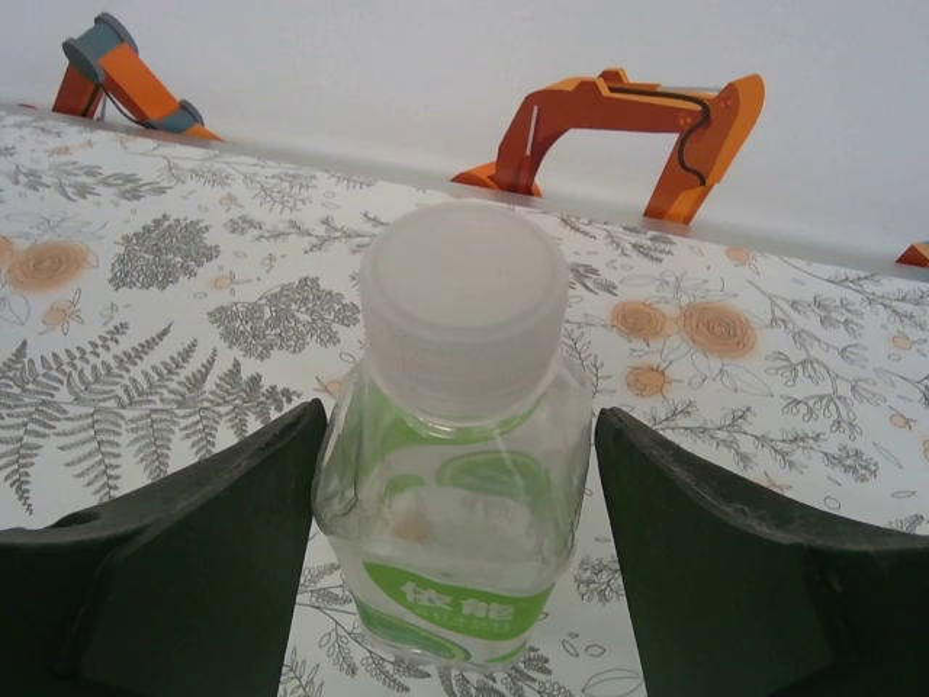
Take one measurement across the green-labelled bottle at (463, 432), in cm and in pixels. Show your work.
Real span ≈ 5.5 cm
Endpoints: (332, 411), (589, 454)
Apparent span = √((589 − 332)² + (454 − 411)²) = 261 px
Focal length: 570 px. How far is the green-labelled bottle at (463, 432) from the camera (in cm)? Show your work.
Depth = focal length × real span / apparent span = 570 × 5.5 / 261 = 12.0 cm
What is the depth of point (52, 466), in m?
0.23
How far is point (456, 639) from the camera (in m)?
0.15
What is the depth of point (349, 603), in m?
0.20
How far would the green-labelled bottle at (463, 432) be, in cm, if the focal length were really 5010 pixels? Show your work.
Depth = focal length × real span / apparent span = 5010 × 5.5 / 261 = 105.6 cm
